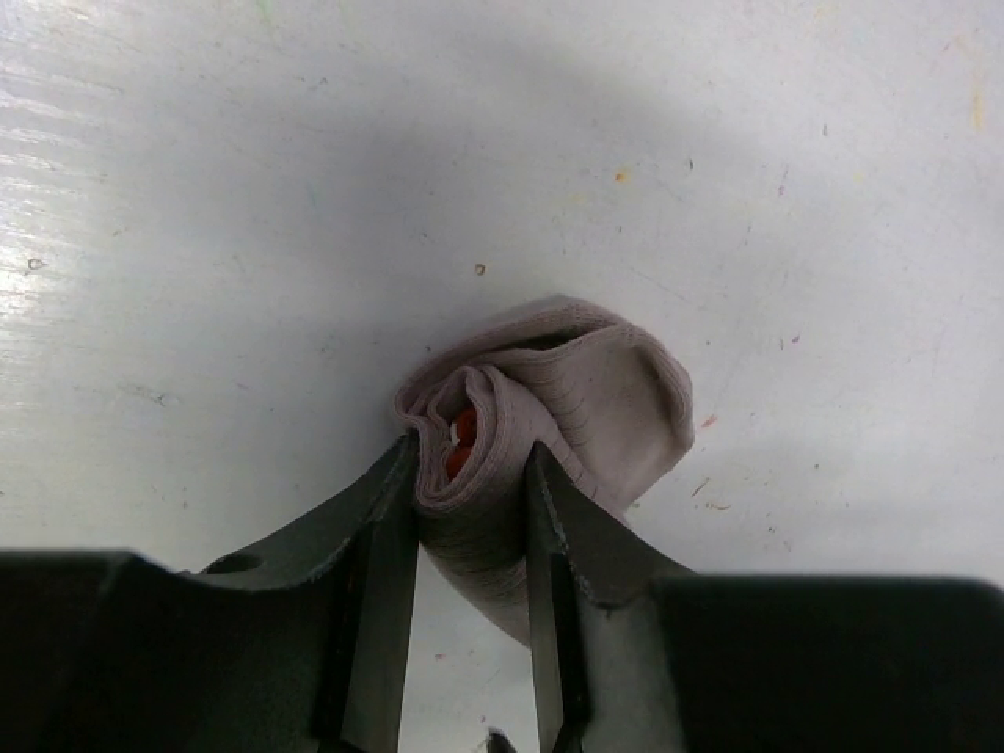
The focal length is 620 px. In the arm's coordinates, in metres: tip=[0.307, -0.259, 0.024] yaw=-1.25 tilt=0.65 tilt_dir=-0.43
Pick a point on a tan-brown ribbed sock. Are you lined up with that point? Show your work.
Tan-brown ribbed sock: pixel (570, 377)
Where the gripper would land if lowered straight down: (475, 453)
Gap right in the image ≈ 0.022 m
Gap up in the image ≈ 0.018 m
Image right, in the arm's axes = (cos(yaw), sin(yaw)) = (cos(-1.25), sin(-1.25)) = (0.315, -0.949)
Image up, in the arm's axes = (-sin(yaw), cos(yaw)) = (0.949, 0.315)
Move = gap right × image right + gap up × image up = 0.022 × (0.315, -0.949) + 0.018 × (0.949, 0.315) = (0.024, -0.015) m
Target = tip + move = (0.307, -0.259) + (0.024, -0.015) = (0.331, -0.274) m
Distance to move = √(0.024² + (-0.015)²) = 0.028 m
Lined up (within 0.02 m)? 0.028 ≥ 0.02, so no
